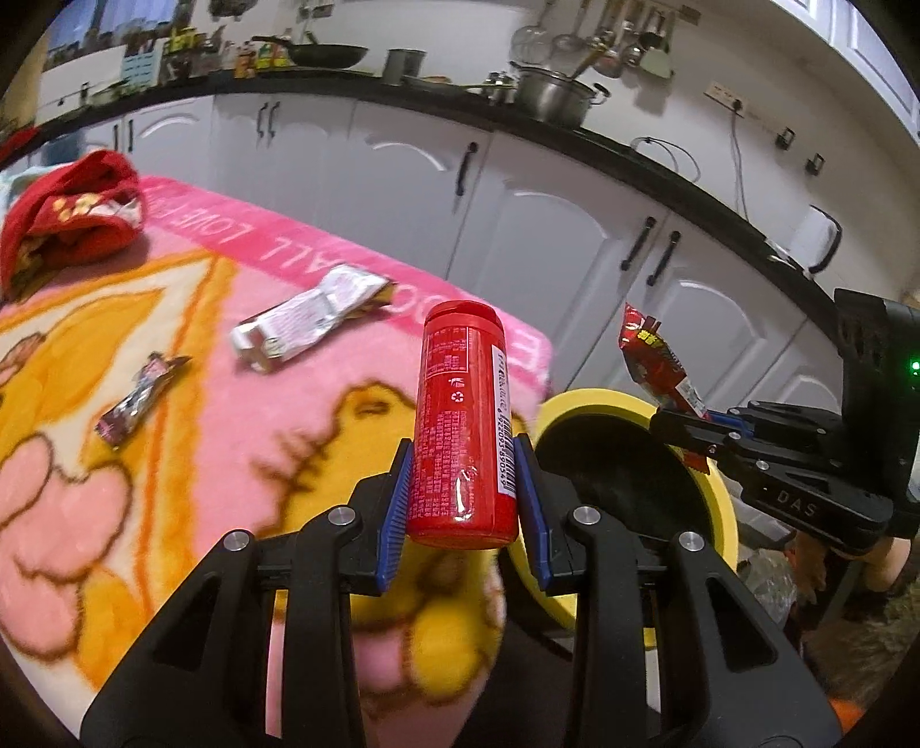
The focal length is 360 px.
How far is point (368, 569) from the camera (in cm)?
6.4
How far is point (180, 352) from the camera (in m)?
0.190
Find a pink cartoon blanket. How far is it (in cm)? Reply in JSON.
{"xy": [193, 284], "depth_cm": 24.0}
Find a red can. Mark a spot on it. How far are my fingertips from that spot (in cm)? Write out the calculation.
Where the fingertips would meet: pixel (459, 458), depth ≈ 13.1 cm
Red can: pixel (461, 494), depth ≈ 9.1 cm
Forward = object depth - fingertip depth = 9.1 - 13.1 = -4.0 cm
Right of the fingertips ≈ 0.1 cm
Down from the fingertips ≈ 0.0 cm
Distance = √(forward² + right² + down²) = √((-4.0)² + 0.1² + 0.0²) = 4.0 cm
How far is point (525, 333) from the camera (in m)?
0.322
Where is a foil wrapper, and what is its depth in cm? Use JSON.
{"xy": [269, 339], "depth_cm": 20.0}
